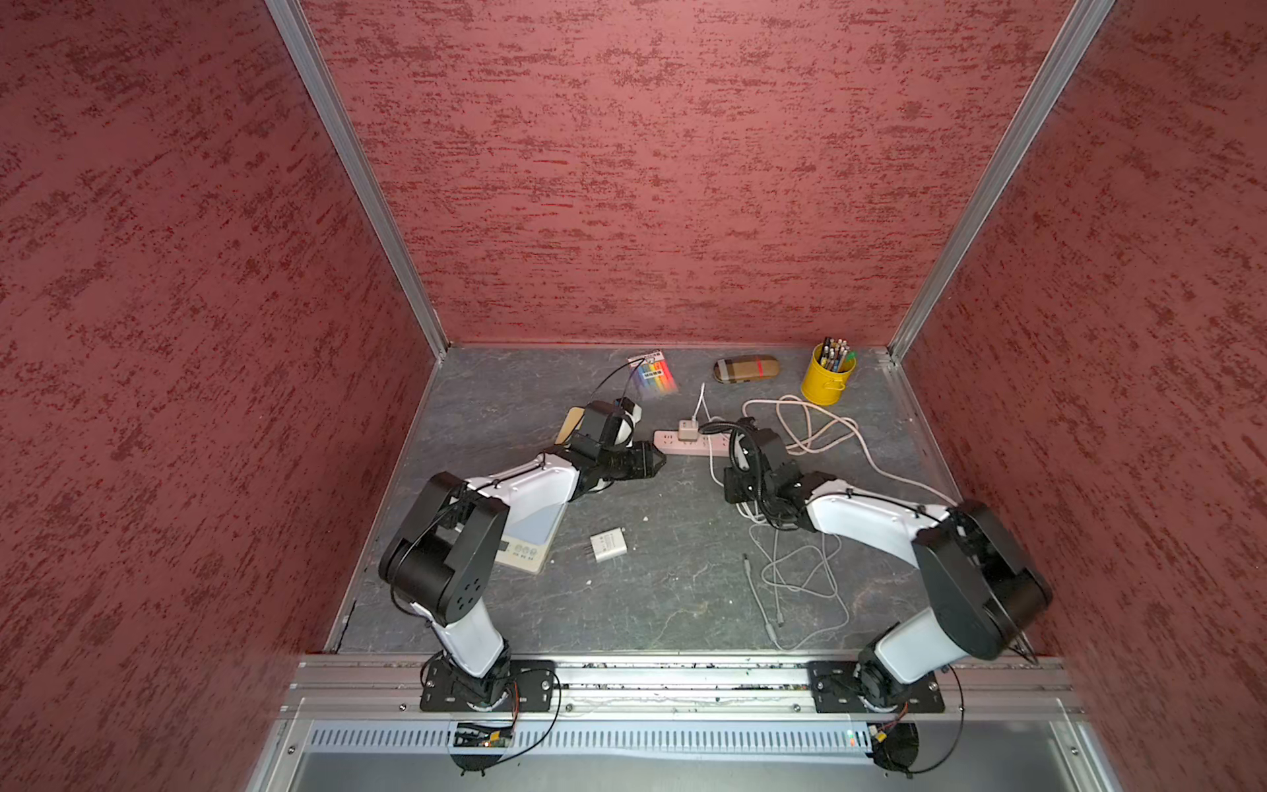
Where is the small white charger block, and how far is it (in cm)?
(609, 544), 88.2 cm
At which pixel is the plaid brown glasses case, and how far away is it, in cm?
(726, 370), 114.8 cm
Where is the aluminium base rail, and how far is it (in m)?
(351, 724), 0.996 m
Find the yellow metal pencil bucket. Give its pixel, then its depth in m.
(821, 385), 1.070 m
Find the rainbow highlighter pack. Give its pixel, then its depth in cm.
(654, 379), 115.5 cm
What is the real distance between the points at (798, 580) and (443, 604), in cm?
63.6
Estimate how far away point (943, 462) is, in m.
1.081
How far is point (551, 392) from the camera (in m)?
1.143
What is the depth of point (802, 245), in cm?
102.9
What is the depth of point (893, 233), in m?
1.018
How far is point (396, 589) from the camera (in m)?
0.482
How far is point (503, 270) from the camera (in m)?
1.088
